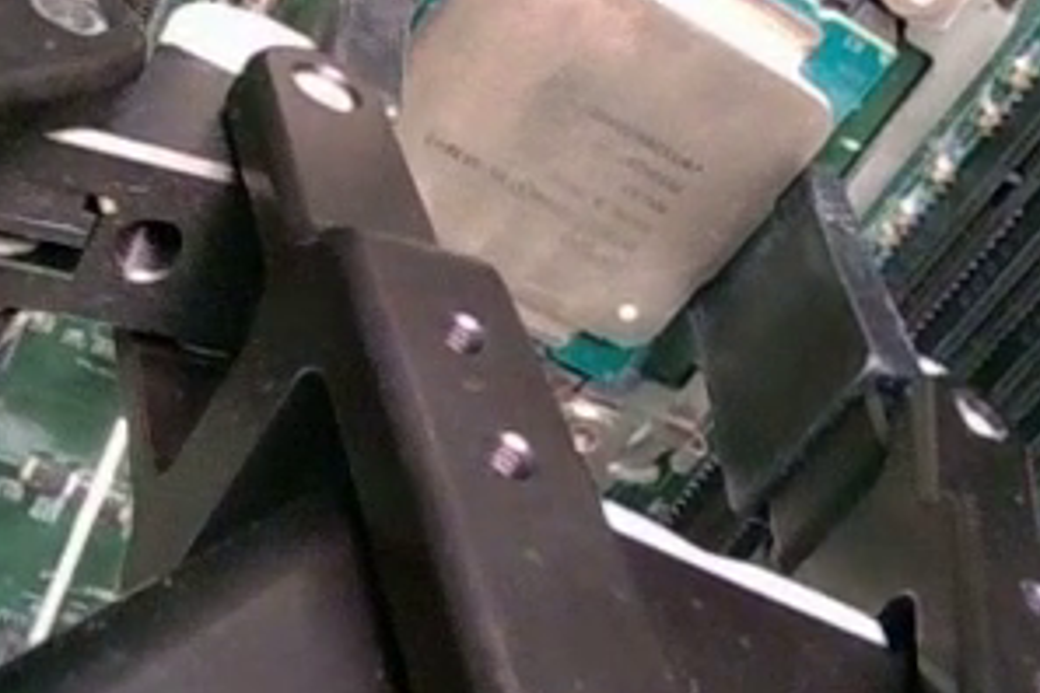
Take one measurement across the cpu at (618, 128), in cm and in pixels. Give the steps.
Actual size ≈ 4.4 cm
Edges: (418, 0), (763, 221)
Apparent size = √((763 − 418)² + (221 − 0)²) = 410 px
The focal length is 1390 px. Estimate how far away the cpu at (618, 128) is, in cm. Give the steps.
Distance = focal length × actual size / apparent size = 1390 × 4.4 / 410 = 14.9 cm
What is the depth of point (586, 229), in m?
0.15
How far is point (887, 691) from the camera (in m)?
0.09
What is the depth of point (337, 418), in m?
0.08
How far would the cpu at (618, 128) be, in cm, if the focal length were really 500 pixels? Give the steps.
Distance = focal length × actual size / apparent size = 500 × 4.4 / 410 = 5.4 cm
